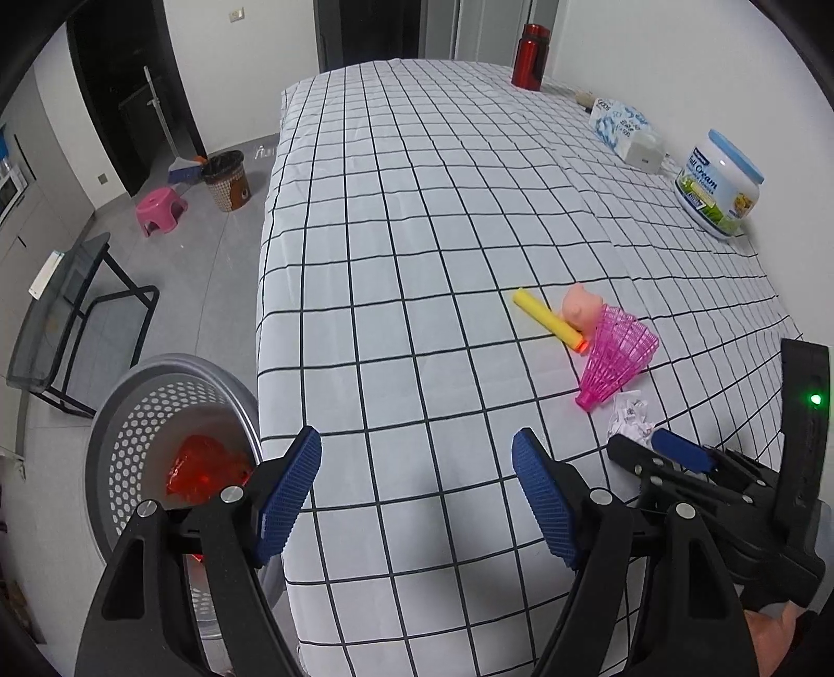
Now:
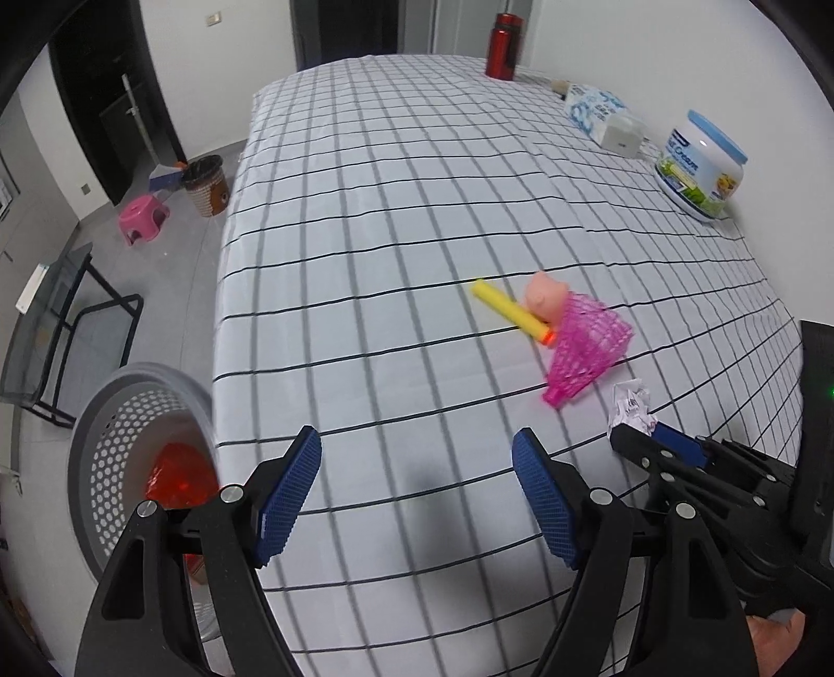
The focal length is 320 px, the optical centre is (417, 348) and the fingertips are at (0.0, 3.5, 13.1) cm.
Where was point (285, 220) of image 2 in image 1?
[327, 220]
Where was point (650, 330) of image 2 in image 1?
[670, 342]
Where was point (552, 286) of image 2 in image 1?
[588, 298]
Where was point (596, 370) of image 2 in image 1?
[624, 377]
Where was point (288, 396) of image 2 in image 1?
[336, 393]
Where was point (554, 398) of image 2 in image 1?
[586, 402]
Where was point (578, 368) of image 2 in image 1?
[608, 375]
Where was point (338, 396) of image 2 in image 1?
[386, 394]
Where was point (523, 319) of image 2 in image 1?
[559, 327]
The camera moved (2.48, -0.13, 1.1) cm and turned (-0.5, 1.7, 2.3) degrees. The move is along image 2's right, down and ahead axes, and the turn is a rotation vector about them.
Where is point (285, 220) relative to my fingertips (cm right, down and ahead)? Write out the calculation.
Match in image 1: (327, 220)
Lens distortion: too large to triangulate
Depth ≈ 26.5 cm
Right of the camera ≈ -12.5 cm
Down from the camera ≈ -12.0 cm
From the fingertips = (right, down, depth) - fingertips = (-12.5, -12.0, 26.5) - (0.0, 3.5, 13.1) = (-12.5, -15.5, 13.4) cm
Between the fingers? no
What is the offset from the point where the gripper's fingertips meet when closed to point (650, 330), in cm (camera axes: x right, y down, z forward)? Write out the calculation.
Match in image 1: (670, 342)
Lens distortion: too large to triangulate
Depth ≈ 23.3 cm
Right of the camera ≈ 21.0 cm
Down from the camera ≈ -1.6 cm
From the fingertips = (right, down, depth) - fingertips = (21.0, -1.6, 23.3) - (0.0, 3.5, 13.1) = (21.0, -5.1, 10.2) cm
Between the fingers? no
